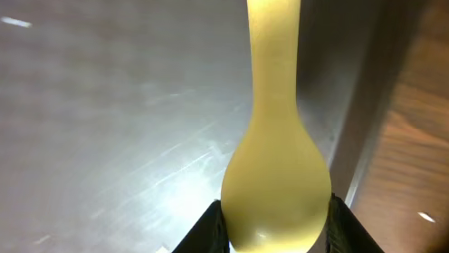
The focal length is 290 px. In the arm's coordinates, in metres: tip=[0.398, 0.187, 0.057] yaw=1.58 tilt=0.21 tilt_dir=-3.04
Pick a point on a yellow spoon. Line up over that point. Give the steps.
Yellow spoon: at (276, 189)
Going straight down, the gripper lands at: (268, 224)
Error right in the image ≈ 0.003 m
Error up in the image ≈ 0.016 m
Image right, in the arm's axes = (cos(yaw), sin(yaw)) = (cos(1.58), sin(1.58)) = (-0.009, 1.000)
Image up, in the arm's axes = (-sin(yaw), cos(yaw)) = (-1.000, -0.009)
Move = error right · image right + error up · image up = 0.003 · (-0.009, 1.000) + 0.016 · (-1.000, -0.009) = (-0.016, 0.003) m
Goal = tip + move = (0.398, 0.187) + (-0.016, 0.003) = (0.382, 0.190) m
Distance to move = √((-0.016)² + 0.003²) = 0.016 m
Lined up already (within 0.02 m)? 0.016 < 0.02, so yes
